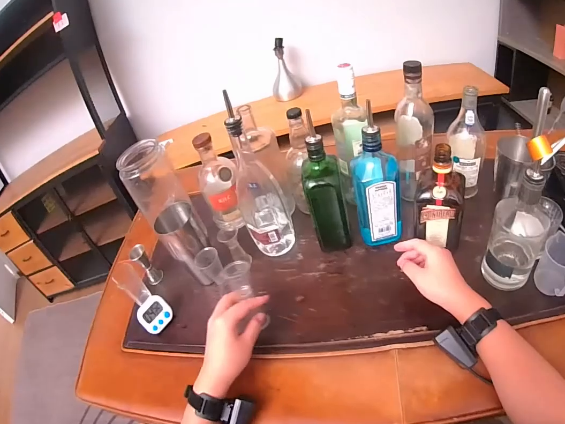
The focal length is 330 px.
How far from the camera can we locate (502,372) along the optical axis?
0.316 m

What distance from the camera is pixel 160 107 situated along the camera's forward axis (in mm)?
1763

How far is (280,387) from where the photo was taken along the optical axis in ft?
1.516

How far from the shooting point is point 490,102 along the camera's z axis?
4.521 feet

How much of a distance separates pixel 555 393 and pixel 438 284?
233mm

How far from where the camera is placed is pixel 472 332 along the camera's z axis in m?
0.373

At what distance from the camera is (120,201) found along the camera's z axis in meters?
1.478

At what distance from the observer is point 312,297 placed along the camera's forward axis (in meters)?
0.573

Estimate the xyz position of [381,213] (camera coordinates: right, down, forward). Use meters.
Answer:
(0.170, 0.002, 0.554)

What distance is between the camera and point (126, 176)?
58.0cm

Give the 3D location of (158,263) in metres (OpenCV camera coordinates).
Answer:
(-0.306, 0.116, 0.753)

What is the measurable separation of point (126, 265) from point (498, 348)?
702mm

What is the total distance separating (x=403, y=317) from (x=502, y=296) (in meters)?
0.178

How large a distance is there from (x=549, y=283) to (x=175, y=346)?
2.329 ft

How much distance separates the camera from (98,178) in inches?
53.97

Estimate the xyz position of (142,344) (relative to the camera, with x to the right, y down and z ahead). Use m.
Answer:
(-0.301, 0.254, 0.593)

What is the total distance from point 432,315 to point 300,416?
267 millimetres

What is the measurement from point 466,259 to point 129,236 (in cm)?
83.5
